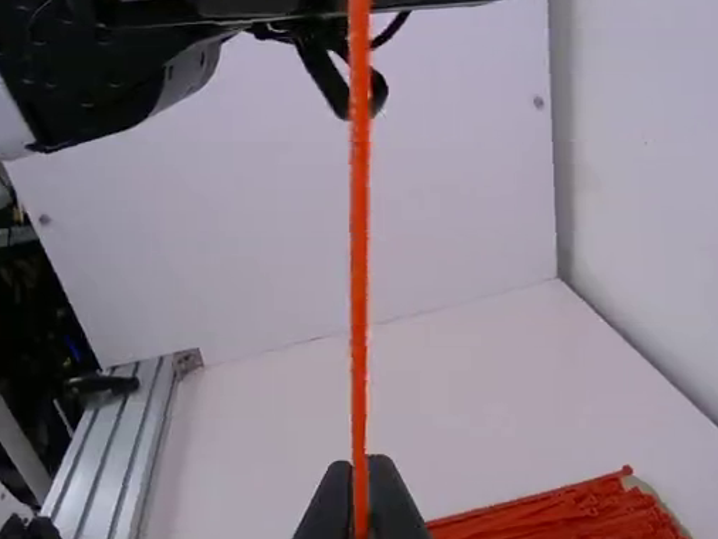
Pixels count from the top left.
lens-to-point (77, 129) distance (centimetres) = 20.9
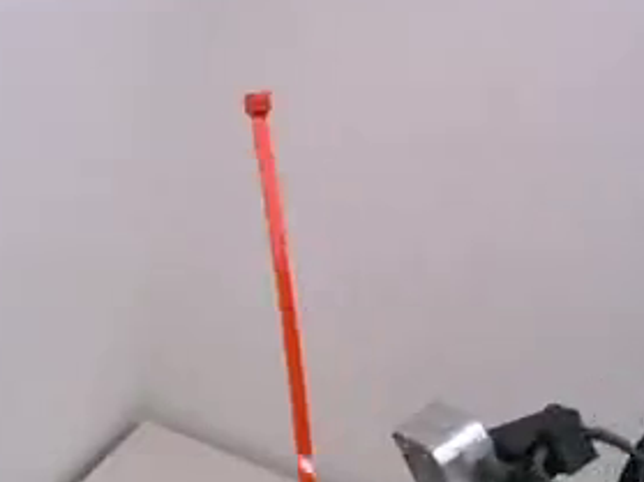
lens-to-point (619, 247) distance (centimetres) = 89.5
